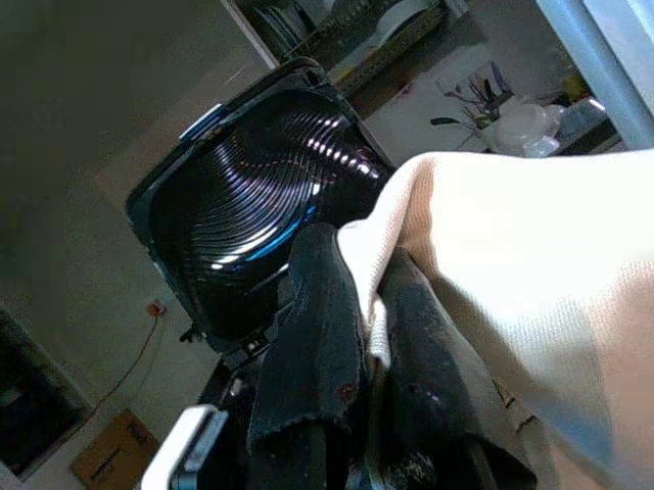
Where in the image do you see a cream knit cloth, and how far from the camera (in inches)?

492,265, 3.2 in

Is the point at 220,163 less than 72 in out from the lens? True or false?

true

